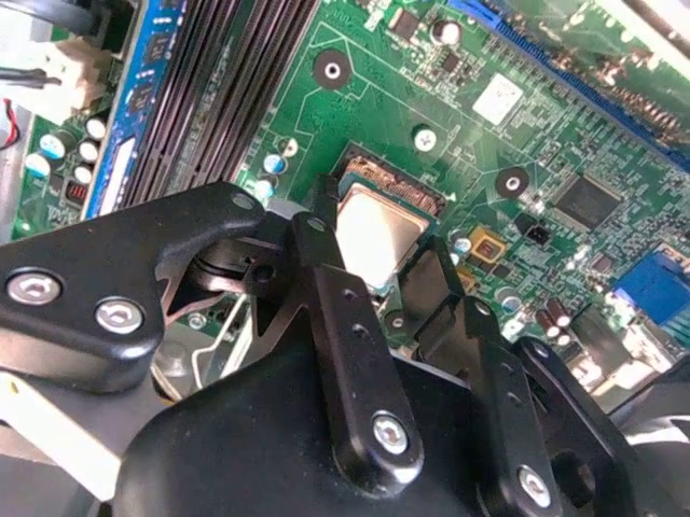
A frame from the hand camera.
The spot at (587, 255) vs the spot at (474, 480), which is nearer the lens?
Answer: The spot at (474, 480) is nearer.
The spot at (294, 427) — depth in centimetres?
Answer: It's about 6.6 centimeters away.
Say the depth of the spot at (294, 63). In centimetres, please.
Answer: Estimated at 13.4 centimeters.
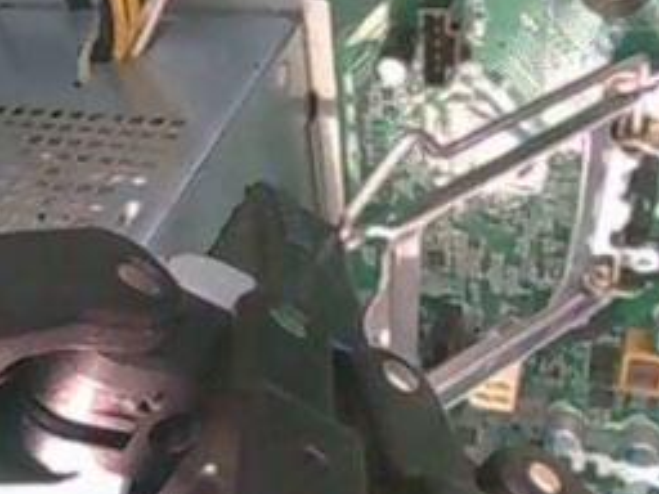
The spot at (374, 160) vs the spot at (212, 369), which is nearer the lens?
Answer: The spot at (212, 369) is nearer.
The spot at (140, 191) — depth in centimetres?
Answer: It's about 16.4 centimeters away.
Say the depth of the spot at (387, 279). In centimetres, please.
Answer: Estimated at 22.8 centimeters.
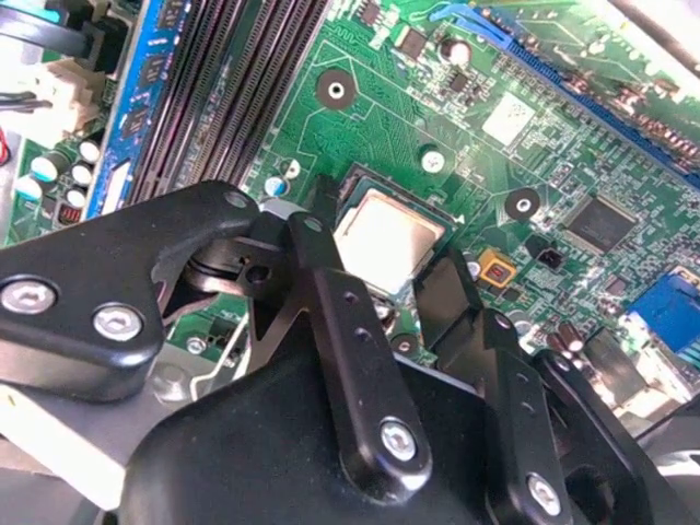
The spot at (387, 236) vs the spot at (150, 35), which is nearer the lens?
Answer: The spot at (150, 35) is nearer.
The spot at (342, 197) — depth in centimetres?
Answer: It's about 14.6 centimeters away.
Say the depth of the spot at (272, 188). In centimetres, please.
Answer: Estimated at 14.3 centimeters.
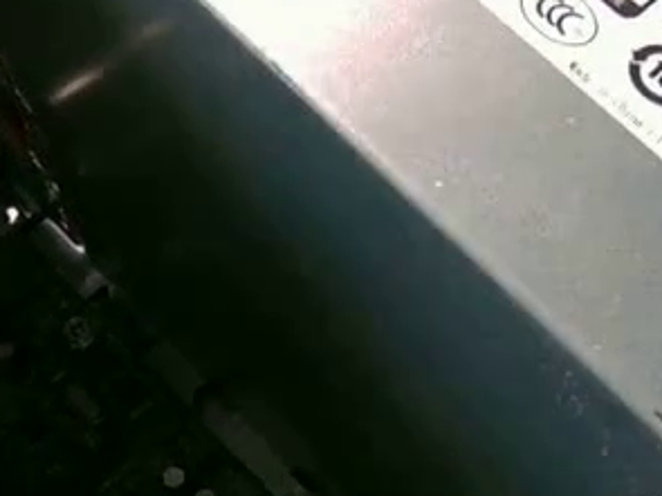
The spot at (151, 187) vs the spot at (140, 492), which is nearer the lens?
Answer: The spot at (151, 187) is nearer.
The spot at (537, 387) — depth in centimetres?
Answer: It's about 7.6 centimeters away.
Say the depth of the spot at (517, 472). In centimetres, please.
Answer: Estimated at 9.5 centimeters.
